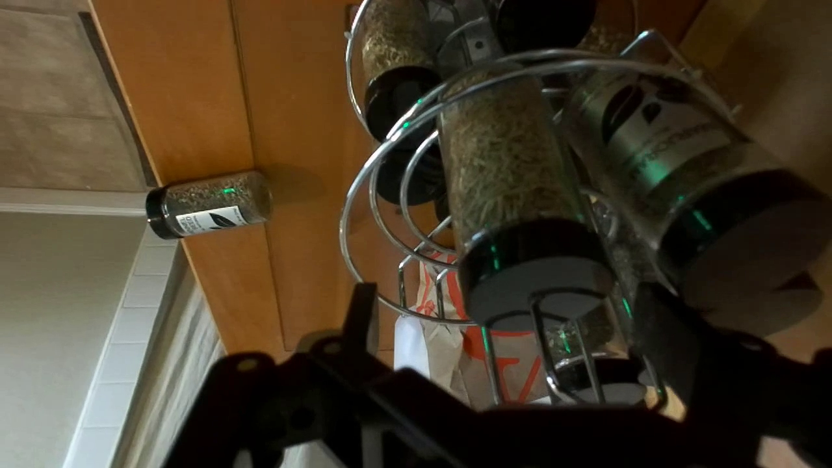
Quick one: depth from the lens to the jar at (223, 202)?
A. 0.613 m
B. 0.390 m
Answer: B.
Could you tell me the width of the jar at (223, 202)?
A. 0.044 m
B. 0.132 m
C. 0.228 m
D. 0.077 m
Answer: A.
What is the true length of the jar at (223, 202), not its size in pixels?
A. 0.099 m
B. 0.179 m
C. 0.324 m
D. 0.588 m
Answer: A.
